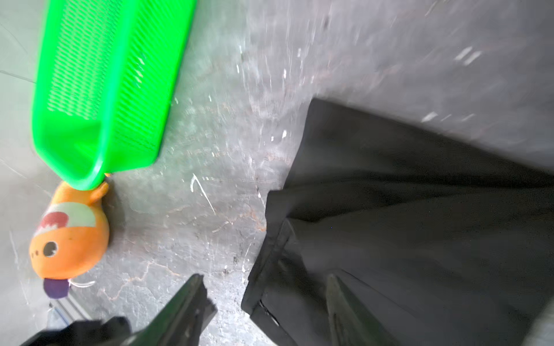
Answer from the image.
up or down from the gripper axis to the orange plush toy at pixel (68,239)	down
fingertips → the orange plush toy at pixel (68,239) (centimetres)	38.6
